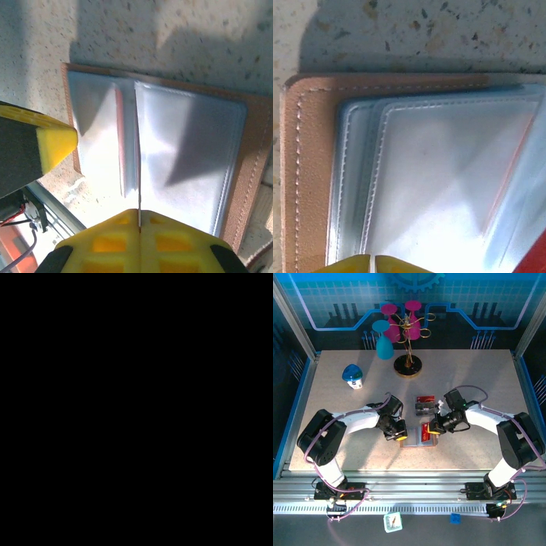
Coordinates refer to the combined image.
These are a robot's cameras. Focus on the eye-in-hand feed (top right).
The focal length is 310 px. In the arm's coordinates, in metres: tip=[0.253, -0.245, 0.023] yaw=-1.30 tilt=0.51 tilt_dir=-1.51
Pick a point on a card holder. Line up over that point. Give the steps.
Card holder: pixel (306, 191)
Where the gripper would land: (353, 241)
Gap right in the image ~ -0.014 m
Gap up in the image ~ 0.031 m
Image right, in the arm's axes = (cos(yaw), sin(yaw)) = (cos(-1.30), sin(-1.30)) = (0.267, -0.964)
Image up, in the arm's axes = (-sin(yaw), cos(yaw)) = (0.964, 0.267)
Move = gap right * image right + gap up * image up = -0.014 * (0.267, -0.964) + 0.031 * (0.964, 0.267) = (0.026, 0.022) m
Target = tip + move = (0.253, -0.245) + (0.026, 0.022) = (0.279, -0.223) m
Length of the move = sqrt(0.026**2 + 0.022**2) = 0.034 m
Lined up before moving (within 0.02 m)? 0.034 >= 0.02, so no
